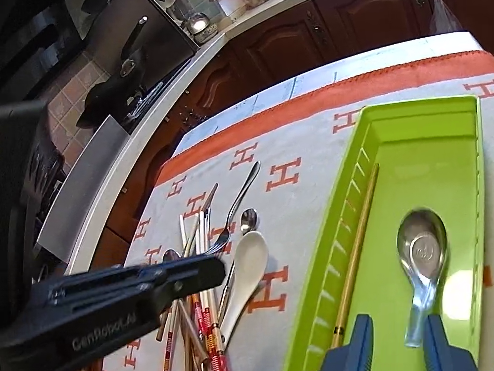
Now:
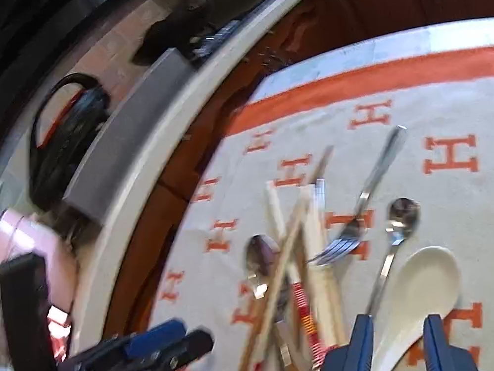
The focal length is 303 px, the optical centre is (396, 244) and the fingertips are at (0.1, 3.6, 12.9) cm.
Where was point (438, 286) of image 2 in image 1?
[258, 258]
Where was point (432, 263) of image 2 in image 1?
[254, 243]
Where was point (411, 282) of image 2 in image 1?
[244, 259]
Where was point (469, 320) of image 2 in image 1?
[280, 278]
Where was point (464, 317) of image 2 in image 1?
[278, 276]
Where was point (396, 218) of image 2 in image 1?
[244, 222]
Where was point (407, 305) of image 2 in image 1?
[244, 274]
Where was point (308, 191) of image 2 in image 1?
[199, 215]
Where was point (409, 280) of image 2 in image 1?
[243, 257]
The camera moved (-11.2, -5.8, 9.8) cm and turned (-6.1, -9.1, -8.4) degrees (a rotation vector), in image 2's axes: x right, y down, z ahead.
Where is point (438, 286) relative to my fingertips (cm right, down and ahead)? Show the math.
Match in image 1: (258, 258)
Lens distortion: too large to triangulate
Depth by eye ≈ 18.6 cm
Right of the camera = (x − centre x) × depth / focal length = (438 − 396) × 18.6 / 303 = 2.6 cm
Down from the camera = (y − centre y) × depth / focal length = (286 − 244) × 18.6 / 303 = 2.6 cm
From the fingertips = (right, down, depth) − fingertips = (2.6, 2.6, 18.6) − (0.1, 3.6, 12.9) = (2.5, -1.0, 5.7) cm
Between the fingers? no
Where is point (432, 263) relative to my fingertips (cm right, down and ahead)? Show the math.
Match in image 1: (254, 243)
Lens distortion: too large to triangulate
Depth by eye ≈ 18.9 cm
Right of the camera = (x − centre x) × depth / focal length = (432 − 396) × 18.9 / 303 = 2.2 cm
Down from the camera = (y − centre y) × depth / focal length = (263 − 244) × 18.9 / 303 = 1.2 cm
From the fingertips = (right, down, depth) − fingertips = (2.2, 1.2, 18.9) − (0.1, 3.6, 12.9) = (2.1, -2.4, 6.0) cm
Between the fingers? no
